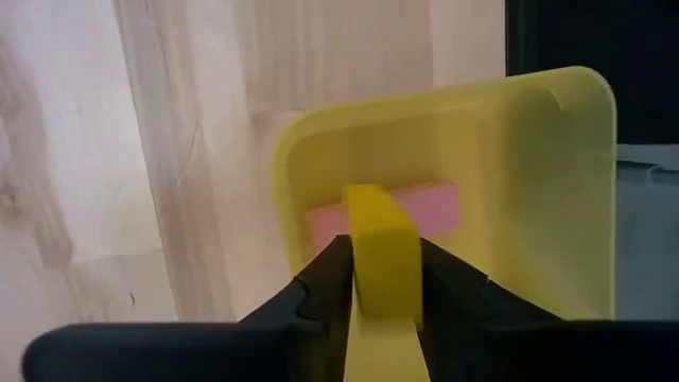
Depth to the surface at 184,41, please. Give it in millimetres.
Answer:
143 millimetres
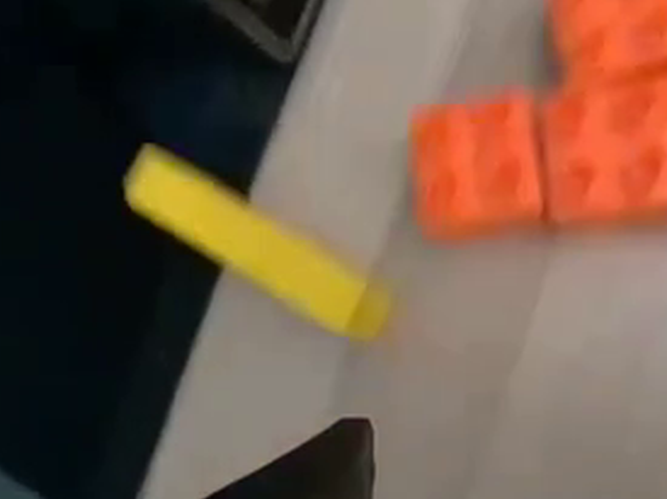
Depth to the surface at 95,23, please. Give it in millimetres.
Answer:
274 millimetres
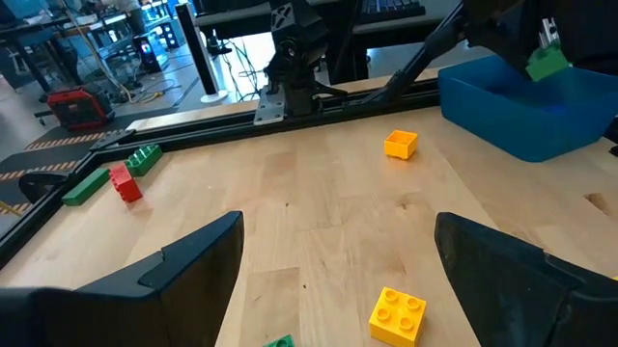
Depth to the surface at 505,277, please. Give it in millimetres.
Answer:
73 millimetres
